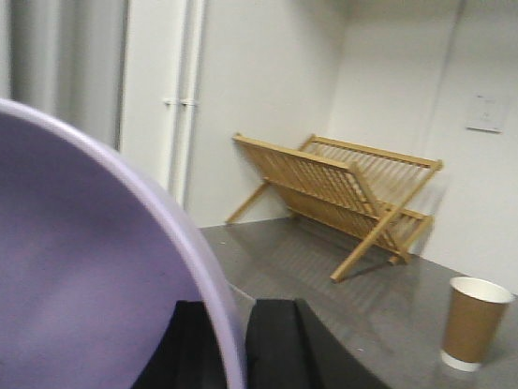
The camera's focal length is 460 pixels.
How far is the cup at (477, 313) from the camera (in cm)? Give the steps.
Physical size ≈ 14.5 cm
Endpoints: (468, 370), (483, 280)
Apparent size = √((483 − 468)² + (370 − 280)²) = 91 px
Depth = focal length × physical size / apparent size = 460 × 14.5 / 91 = 73.3 cm
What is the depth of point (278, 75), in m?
1.313
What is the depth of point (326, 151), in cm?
144.9
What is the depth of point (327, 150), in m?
1.446
